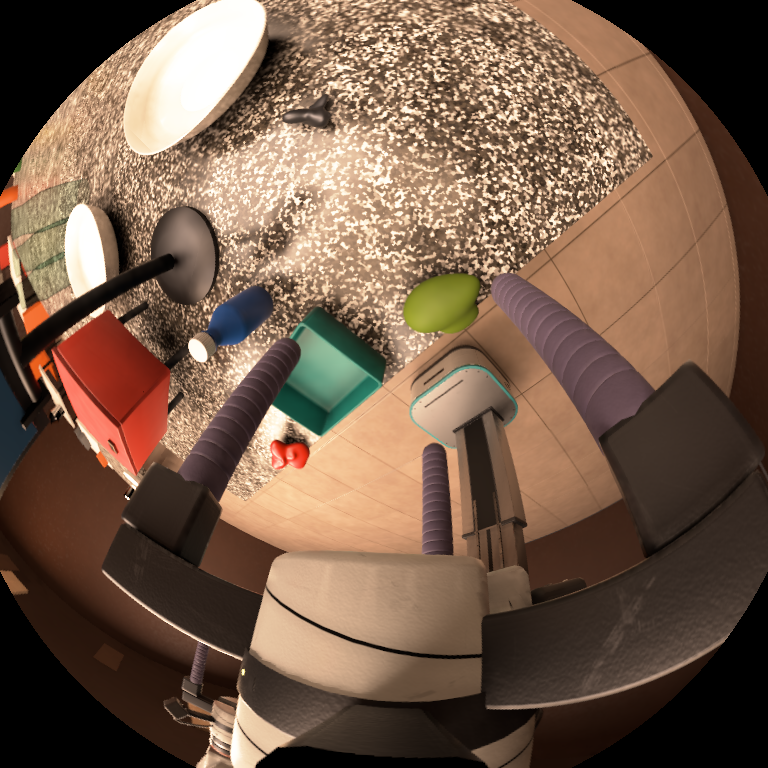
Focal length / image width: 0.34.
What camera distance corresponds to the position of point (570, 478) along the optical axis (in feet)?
6.626

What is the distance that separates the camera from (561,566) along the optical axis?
247.8cm

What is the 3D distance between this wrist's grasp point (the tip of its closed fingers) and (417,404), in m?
1.167

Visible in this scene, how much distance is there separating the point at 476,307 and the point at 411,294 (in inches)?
3.26

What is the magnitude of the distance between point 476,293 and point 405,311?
8.2 centimetres

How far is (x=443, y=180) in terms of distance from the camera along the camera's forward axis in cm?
21.8

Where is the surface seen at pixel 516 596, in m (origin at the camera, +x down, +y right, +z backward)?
(0.047, 0.029, -0.038)

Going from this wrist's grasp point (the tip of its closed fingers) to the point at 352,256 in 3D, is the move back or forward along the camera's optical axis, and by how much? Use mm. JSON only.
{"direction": "forward", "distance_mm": 147}

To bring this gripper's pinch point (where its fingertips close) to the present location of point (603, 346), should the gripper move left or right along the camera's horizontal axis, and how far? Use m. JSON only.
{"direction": "right", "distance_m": 0.035}

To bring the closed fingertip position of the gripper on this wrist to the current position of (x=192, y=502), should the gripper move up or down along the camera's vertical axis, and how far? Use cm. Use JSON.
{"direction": "down", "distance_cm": 4.1}

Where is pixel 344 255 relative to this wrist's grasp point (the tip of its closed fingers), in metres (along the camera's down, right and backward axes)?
(-0.150, -0.062, -0.147)

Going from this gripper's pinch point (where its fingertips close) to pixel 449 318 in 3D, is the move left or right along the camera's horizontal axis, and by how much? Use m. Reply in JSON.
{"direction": "right", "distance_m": 0.058}

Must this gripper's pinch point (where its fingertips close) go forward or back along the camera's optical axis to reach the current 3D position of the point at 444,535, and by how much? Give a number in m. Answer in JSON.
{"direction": "back", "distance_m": 0.025}

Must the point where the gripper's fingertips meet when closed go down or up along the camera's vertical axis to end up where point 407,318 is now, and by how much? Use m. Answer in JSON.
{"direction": "up", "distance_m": 0.065}

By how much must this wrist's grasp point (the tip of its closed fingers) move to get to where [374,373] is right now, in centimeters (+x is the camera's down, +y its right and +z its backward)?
(-0.5, -2.5, -18.4)

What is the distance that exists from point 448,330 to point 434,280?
0.065m

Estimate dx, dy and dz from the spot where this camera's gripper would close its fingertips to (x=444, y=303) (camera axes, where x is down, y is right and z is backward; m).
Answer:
(-0.076, 0.050, -0.114)

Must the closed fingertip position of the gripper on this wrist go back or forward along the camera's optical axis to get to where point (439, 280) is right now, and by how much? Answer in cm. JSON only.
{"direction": "forward", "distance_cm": 11.7}

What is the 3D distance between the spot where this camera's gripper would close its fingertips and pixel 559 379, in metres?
0.092

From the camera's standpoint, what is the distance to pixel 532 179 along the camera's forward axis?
0.195m
